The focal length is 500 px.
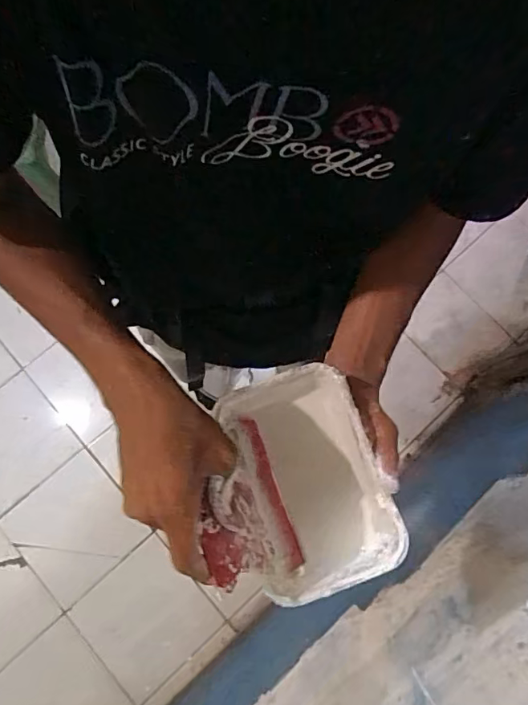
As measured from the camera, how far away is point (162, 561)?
1.404 meters

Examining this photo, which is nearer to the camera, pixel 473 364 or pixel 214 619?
pixel 214 619

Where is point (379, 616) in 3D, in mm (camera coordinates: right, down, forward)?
(177, 405, 769)

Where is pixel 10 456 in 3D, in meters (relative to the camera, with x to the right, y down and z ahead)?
(-0.721, 0.296, 1.425)

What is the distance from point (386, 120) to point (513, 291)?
147.4 centimetres

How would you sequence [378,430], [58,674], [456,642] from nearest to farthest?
[378,430], [456,642], [58,674]

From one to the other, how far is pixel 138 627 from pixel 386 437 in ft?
4.082

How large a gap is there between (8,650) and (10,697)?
11.1cm

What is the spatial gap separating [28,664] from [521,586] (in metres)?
1.353

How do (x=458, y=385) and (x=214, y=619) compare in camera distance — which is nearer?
(x=214, y=619)

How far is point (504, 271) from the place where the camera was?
1616 millimetres

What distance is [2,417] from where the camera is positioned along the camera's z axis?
4.781 feet

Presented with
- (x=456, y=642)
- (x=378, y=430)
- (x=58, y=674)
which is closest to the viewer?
(x=378, y=430)

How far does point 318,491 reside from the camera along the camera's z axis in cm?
44.7

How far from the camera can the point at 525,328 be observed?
5.084ft

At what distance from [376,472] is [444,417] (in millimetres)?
1177

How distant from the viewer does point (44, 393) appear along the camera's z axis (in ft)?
4.900

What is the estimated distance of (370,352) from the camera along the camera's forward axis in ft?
1.538

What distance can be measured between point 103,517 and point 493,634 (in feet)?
3.775

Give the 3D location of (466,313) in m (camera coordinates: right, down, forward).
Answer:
(0.645, -0.124, 1.593)

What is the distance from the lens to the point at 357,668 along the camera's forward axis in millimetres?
693

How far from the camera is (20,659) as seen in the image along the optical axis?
135.8 centimetres
